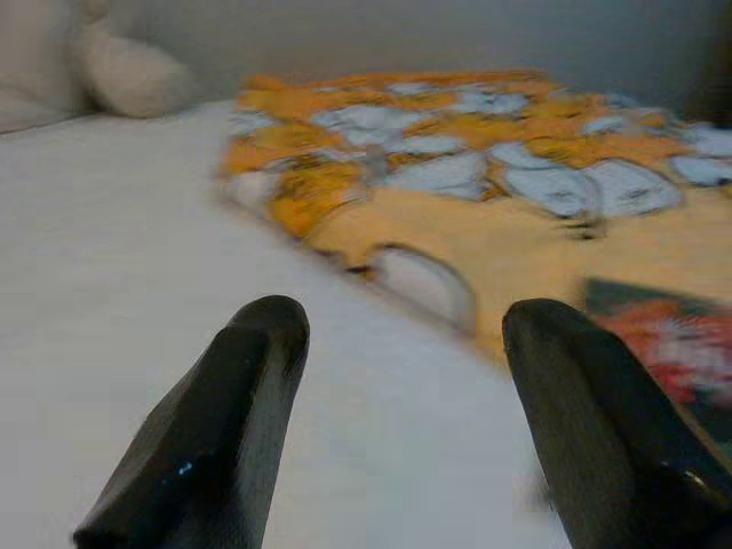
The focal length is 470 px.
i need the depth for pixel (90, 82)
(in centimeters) 90.9 centimeters.
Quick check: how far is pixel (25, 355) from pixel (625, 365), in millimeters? 430 millimeters.
